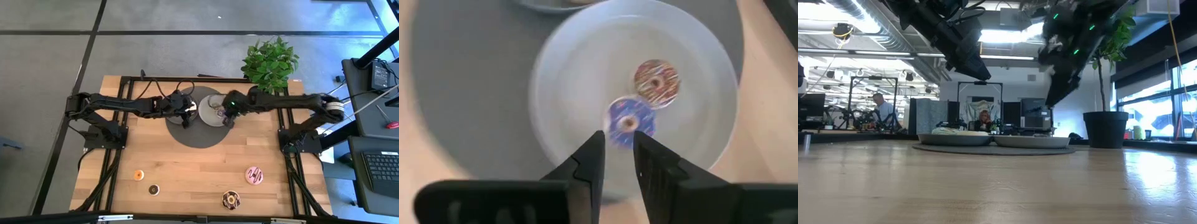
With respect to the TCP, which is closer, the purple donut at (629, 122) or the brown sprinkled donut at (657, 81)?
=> the purple donut
